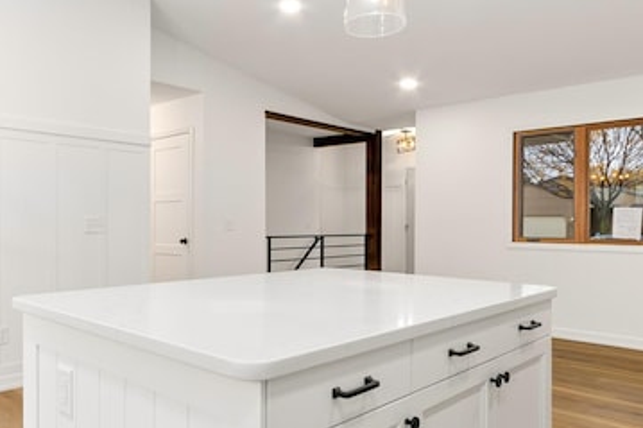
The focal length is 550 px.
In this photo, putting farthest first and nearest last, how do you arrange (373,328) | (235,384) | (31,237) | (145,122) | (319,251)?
(319,251)
(145,122)
(31,237)
(373,328)
(235,384)

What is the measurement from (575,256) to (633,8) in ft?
7.59

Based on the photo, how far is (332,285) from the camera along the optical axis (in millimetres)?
1953

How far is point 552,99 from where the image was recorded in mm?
5704

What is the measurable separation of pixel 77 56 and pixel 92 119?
0.46 meters

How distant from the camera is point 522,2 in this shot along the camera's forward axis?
424cm

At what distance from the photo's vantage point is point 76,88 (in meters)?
3.90

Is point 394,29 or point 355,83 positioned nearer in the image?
point 394,29

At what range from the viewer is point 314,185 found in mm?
8982

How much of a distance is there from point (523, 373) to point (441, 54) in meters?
3.83

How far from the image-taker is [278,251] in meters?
8.24

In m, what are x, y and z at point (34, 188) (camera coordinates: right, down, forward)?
(-2.00, -0.18, 3.65)

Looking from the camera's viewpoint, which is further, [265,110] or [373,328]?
[265,110]

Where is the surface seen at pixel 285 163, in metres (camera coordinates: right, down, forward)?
(-0.59, -0.76, 8.54)

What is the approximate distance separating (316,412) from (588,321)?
16.9ft

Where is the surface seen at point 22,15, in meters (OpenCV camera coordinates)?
(-2.06, -1.37, 3.64)

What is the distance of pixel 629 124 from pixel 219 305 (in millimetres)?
5009

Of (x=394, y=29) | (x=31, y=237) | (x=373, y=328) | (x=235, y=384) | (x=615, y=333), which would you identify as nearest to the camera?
(x=235, y=384)

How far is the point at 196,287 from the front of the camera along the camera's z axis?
71.5 inches

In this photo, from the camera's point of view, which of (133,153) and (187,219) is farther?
(187,219)

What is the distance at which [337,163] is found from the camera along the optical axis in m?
9.40

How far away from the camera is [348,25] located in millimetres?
2275

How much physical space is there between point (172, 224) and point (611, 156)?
4.25 metres
